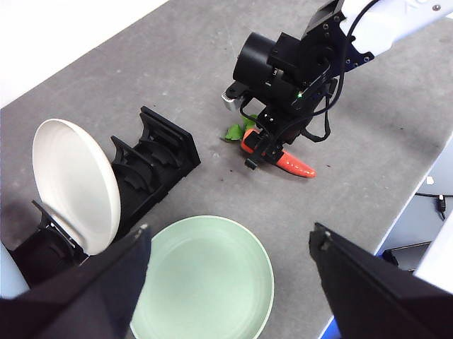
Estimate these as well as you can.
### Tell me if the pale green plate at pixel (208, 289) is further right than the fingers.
no

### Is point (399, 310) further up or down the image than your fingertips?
In the image, point (399, 310) appears further down.

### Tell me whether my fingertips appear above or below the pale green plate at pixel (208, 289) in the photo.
The fingertips appear above the pale green plate at pixel (208, 289) in the photo.

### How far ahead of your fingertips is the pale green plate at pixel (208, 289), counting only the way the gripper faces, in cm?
The approach-axis offset between the TCP and the pale green plate at pixel (208, 289) is 24.1 cm.

